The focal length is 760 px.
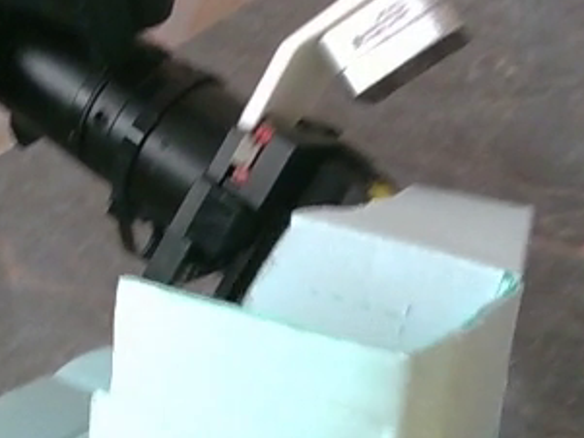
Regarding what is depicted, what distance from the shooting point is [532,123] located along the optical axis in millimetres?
453

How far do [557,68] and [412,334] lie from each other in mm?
407

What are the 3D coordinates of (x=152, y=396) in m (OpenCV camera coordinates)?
(-0.017, 0.021, 0.091)

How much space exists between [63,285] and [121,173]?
0.272 meters

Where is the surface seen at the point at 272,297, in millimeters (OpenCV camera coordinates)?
(-3, 14, 131)

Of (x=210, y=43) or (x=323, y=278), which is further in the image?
(x=210, y=43)

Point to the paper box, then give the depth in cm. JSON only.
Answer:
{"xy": [315, 419], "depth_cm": 8.2}

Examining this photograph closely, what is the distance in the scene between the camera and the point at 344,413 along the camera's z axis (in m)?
0.080

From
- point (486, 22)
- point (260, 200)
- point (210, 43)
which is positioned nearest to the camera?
point (260, 200)

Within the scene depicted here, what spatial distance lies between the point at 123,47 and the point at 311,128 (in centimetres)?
7.3

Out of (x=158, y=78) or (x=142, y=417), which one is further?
(x=158, y=78)

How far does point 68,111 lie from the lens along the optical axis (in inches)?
10.92

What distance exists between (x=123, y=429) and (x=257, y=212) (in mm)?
149

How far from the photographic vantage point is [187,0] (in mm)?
776

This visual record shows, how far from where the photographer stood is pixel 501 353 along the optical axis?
0.367 feet

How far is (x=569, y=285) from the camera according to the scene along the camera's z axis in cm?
36.4

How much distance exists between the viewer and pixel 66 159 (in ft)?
2.114

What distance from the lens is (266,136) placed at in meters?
0.239
